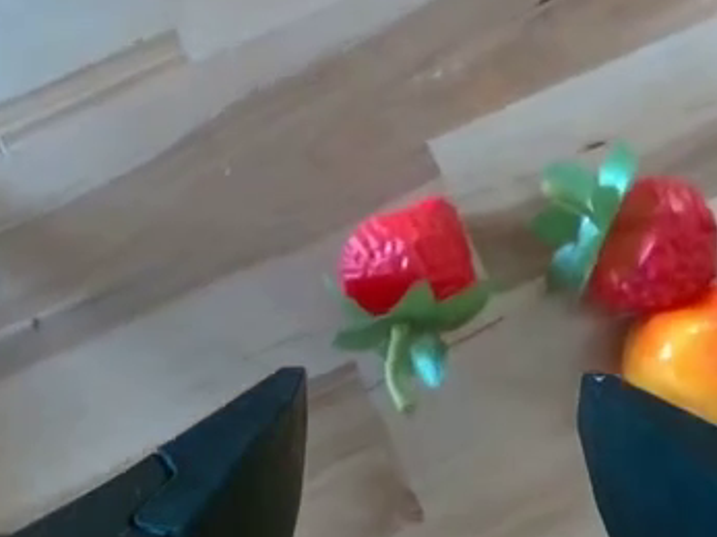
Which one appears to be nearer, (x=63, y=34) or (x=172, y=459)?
(x=172, y=459)

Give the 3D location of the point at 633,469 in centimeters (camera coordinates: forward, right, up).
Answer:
(8.2, 3.4, -2.5)

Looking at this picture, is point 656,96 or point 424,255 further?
point 656,96

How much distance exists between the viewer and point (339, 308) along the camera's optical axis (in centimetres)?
17.0

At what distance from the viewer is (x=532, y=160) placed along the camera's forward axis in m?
0.174

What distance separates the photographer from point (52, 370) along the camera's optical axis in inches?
6.71

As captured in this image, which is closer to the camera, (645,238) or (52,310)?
(645,238)

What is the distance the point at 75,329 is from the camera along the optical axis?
0.563ft

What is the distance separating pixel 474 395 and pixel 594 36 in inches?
3.93

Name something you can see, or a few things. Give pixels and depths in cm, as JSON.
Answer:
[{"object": "orange fruit", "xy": [697, 360], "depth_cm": 14.0}, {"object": "red strawberry", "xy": [408, 257], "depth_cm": 14.3}]

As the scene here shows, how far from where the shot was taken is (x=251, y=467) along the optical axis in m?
0.074

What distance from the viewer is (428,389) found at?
16.8cm

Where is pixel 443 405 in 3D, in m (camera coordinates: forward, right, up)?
(0.168, 0.022, -0.035)

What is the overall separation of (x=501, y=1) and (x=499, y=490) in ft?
0.418

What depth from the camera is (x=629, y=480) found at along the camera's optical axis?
83mm

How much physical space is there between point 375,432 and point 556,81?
10.3 cm

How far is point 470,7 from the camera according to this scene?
17.8cm

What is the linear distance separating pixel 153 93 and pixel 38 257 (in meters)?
0.052
